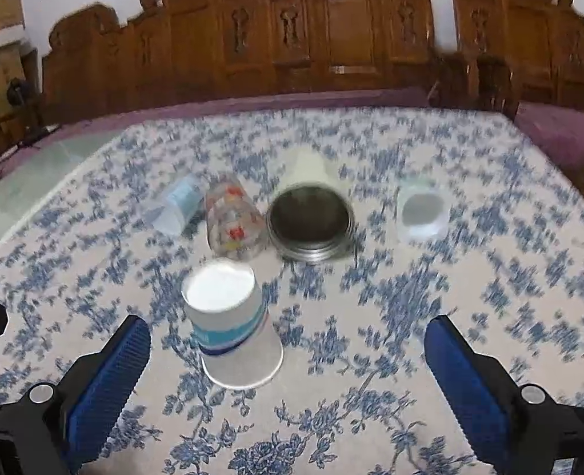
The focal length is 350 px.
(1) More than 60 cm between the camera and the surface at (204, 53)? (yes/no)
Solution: yes
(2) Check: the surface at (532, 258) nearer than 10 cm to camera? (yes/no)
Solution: no
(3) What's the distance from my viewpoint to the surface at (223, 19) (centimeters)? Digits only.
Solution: 130.6
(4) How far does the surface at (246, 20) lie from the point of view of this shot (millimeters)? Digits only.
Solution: 1294
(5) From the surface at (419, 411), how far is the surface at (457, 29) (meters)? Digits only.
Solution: 1.491
